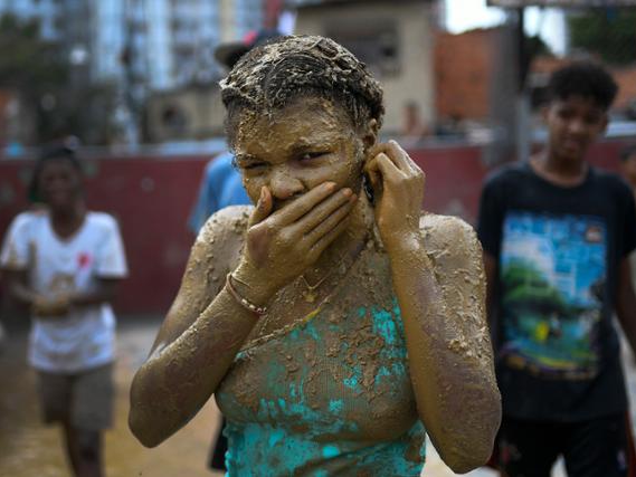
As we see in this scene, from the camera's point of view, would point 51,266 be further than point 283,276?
Yes

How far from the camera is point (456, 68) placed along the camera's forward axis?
23362 millimetres

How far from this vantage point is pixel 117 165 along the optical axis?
12331mm

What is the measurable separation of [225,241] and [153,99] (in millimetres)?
30351

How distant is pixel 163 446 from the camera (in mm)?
5863

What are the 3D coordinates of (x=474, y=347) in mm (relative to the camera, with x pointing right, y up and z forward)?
(330, -231, 1731)

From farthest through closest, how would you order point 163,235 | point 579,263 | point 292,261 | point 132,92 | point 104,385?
point 132,92 → point 163,235 → point 104,385 → point 579,263 → point 292,261

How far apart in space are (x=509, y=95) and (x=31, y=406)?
19.5 feet

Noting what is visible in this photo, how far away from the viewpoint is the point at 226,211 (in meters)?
2.10

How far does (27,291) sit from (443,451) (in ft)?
12.1

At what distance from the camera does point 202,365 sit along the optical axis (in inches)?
68.9

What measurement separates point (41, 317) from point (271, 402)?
3.34m

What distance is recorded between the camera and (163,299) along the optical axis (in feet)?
40.4

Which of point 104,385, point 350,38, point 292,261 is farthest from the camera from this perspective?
point 350,38

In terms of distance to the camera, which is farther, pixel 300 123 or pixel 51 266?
pixel 51 266

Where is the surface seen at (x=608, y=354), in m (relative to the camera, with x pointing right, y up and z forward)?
(1.11, -0.44, 3.14)

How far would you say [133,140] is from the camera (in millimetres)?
29257

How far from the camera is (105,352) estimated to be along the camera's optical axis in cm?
480

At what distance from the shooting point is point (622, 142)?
11962 mm

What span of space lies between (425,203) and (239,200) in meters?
8.59

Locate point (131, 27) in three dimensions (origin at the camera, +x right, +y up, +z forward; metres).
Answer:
(-5.82, 6.58, 25.66)

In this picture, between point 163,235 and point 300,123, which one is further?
point 163,235

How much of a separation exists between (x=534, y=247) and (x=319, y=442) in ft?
5.63
